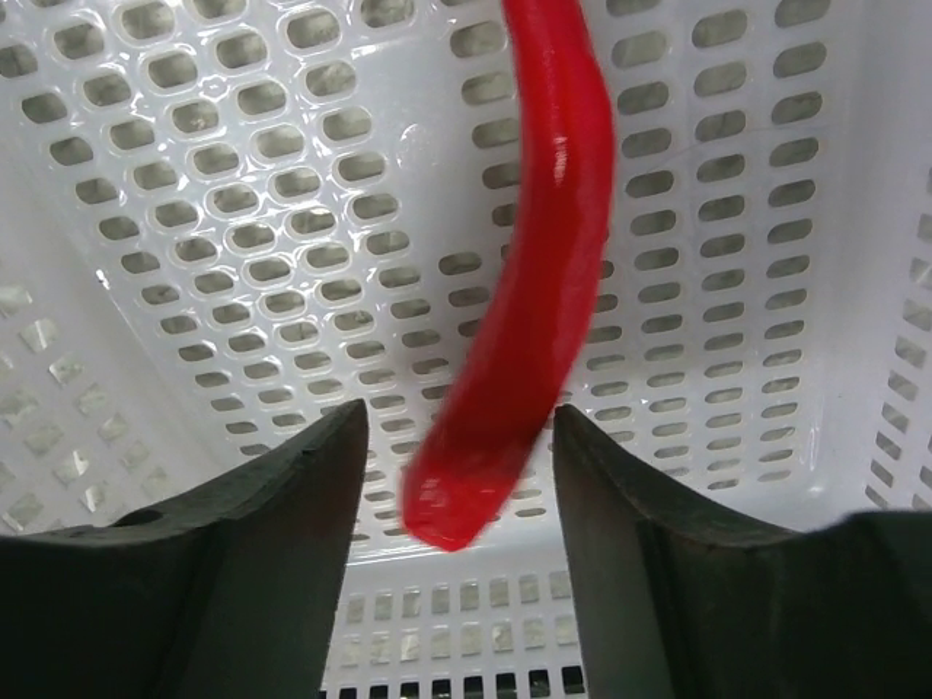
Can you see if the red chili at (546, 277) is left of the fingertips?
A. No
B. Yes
A. No
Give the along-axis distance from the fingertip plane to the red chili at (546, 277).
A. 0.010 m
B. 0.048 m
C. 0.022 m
A. 0.010 m
